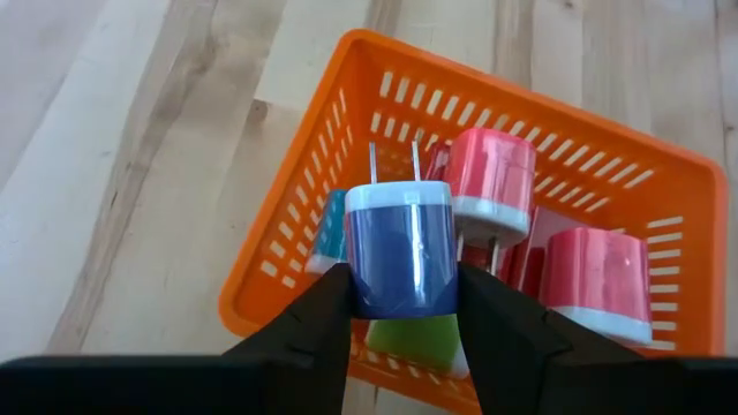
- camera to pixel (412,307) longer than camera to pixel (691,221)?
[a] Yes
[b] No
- b
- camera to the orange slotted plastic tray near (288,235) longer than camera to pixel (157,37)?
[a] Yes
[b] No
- b
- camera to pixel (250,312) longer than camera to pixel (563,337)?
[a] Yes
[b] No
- a
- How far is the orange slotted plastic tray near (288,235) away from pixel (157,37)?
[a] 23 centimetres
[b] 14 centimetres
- b
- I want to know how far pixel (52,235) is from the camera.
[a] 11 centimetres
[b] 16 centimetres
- b
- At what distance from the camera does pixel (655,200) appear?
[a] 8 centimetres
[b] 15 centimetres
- b
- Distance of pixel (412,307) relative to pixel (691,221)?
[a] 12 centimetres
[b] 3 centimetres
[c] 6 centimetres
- a
